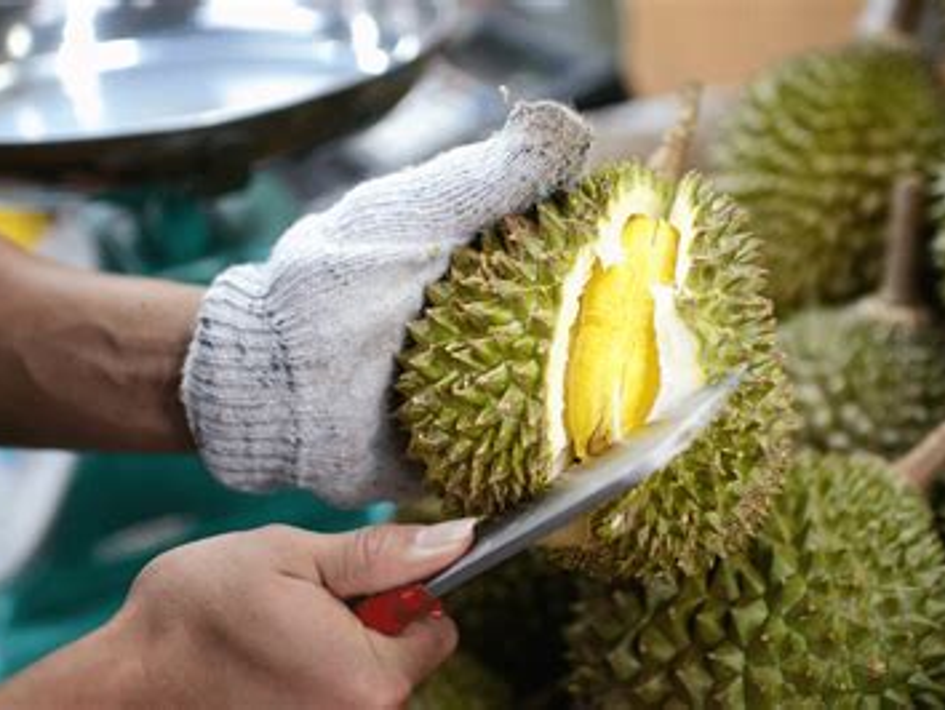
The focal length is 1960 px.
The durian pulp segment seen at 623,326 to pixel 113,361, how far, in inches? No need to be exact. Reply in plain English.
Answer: The straight-line distance between the durian pulp segment seen at 623,326 and pixel 113,361 is 9 in.
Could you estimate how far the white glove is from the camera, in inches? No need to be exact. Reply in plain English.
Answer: From the lens, the white glove is about 28 in away.
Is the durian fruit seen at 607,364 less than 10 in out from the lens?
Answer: Nope
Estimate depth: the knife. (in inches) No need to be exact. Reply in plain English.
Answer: The knife appears at a camera distance of 26 in.
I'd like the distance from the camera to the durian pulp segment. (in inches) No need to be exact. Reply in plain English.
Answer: The depth of the durian pulp segment is 27 in.
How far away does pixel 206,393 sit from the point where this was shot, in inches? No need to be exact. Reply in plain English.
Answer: Looking through the camera, pixel 206,393 is about 29 in away.
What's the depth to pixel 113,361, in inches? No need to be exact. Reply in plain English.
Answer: The estimated depth of pixel 113,361 from the camera is 32 in.
